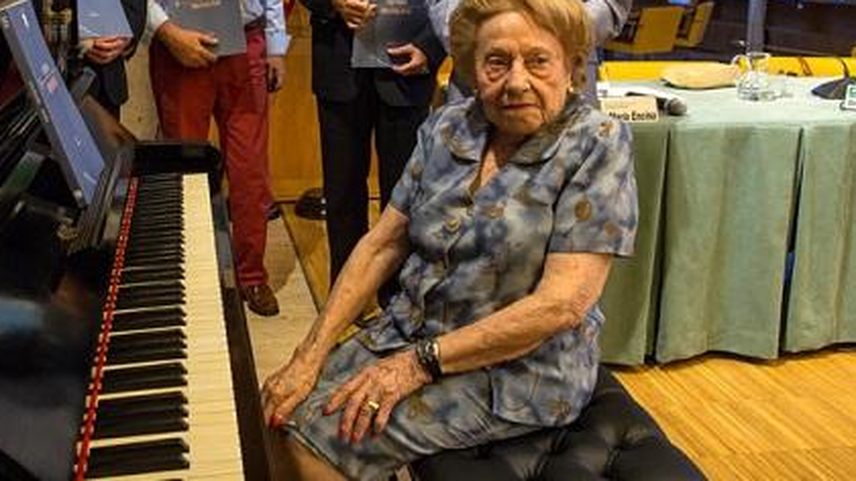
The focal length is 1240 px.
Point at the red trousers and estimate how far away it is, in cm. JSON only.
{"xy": [235, 129], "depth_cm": 380.3}
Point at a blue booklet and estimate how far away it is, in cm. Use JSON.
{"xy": [54, 102], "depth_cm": 173.7}
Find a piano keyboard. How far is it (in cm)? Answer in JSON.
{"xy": [166, 365], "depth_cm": 154.2}
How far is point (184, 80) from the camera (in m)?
3.70
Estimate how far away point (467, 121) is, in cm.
220.1
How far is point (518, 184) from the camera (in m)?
2.06
